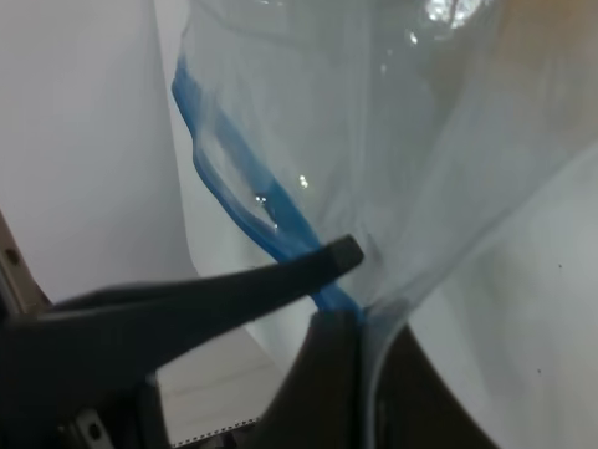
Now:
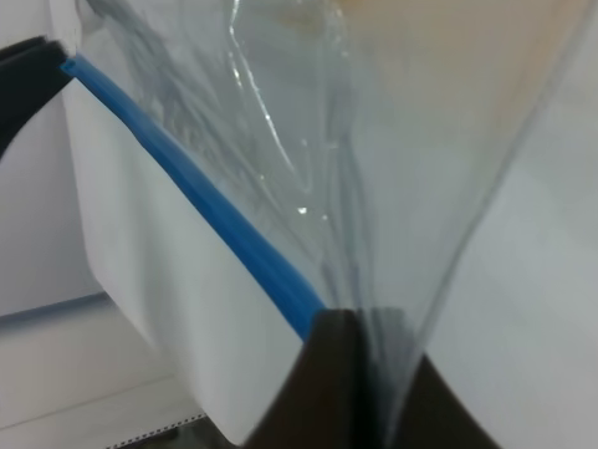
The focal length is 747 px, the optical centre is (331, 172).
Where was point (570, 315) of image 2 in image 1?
out of view
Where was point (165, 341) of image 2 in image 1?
[271, 335]
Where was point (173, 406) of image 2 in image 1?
[265, 397]
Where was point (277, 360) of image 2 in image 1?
hidden
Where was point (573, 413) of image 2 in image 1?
out of view
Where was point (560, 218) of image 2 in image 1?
out of view
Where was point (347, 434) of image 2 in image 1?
on the gripper
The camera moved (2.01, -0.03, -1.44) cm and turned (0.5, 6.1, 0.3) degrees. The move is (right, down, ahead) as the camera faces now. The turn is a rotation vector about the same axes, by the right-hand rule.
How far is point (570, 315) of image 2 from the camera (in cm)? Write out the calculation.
In image 1: out of view, so can't triangulate
Estimated depth ~ 20.8 cm
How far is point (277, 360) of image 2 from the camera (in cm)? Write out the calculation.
In image 1: hidden, so can't triangulate
Estimated depth ~ 37.9 cm
